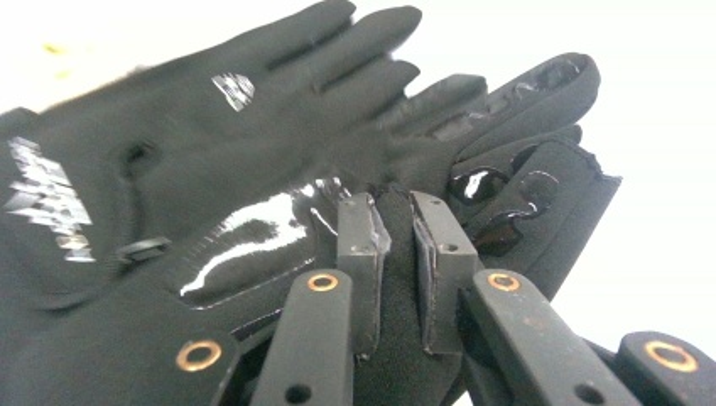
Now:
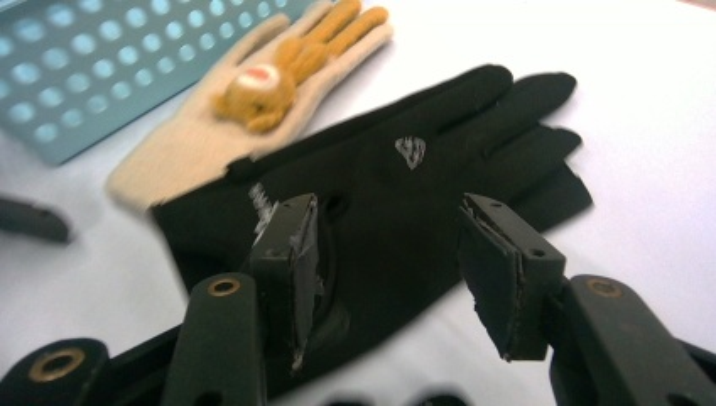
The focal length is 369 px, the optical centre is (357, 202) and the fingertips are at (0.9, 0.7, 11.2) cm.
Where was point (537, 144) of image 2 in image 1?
[376, 76]
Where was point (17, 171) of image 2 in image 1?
out of view
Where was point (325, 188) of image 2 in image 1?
[128, 137]
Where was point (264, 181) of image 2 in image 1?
[48, 135]
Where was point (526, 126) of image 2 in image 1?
[366, 58]
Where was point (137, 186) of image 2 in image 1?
out of view
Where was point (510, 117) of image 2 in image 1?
[350, 50]
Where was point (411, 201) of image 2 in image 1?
[230, 144]
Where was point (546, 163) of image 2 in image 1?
[382, 93]
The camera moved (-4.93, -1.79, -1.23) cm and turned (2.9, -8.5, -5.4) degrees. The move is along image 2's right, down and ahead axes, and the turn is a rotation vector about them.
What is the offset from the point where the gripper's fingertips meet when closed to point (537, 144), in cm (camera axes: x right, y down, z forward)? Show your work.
Match in image 1: (376, 76)
Lens distortion: small
Corrected for the turn = (376, 76) rotated by (-2.9, 8.5, 5.4) degrees = (442, 99)
Shift in x = 442 − 537 = -95 px
Pixels from centre = 442 − 357 = 85 px
Depth = (focal length × move right − pixels from centre × move ahead) / shift = (369 × (-4.93) − 85 × (-1.23)) / (-95) = (-1819.17 − (-104.55)) / (-95) = -1714.62 / (-95) = 18.0 cm
Right of the camera = (x − centre x) × depth / focal length = (537 − 357) × 18.0 / 369 = 8.8 cm
Down from the camera = (y − centre y) × depth / focal length = (144 − 202) × 18.0 / 369 = -2.8 cm
Offset = (right, down, depth) − fingertips = (8.8, -2.8, 18.0) − (0.9, 0.7, 11.2) = (7.9, -3.5, 6.8) cm
Would the fingertips close on that exact spot? no
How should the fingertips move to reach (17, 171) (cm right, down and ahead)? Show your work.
Match in image 1: out of view, so can't triangulate
Depth by eye ≈ 21.8 cm
Right of the camera ≈ -20.3 cm
Down from the camera ≈ -1.8 cm
Offset = (right, down, depth) − fingertips = (-20.3, -1.8, 21.8) − (0.9, 0.7, 11.2) = (-21.2, -2.5, 10.6) cm
Would the fingertips close on that exact spot? no
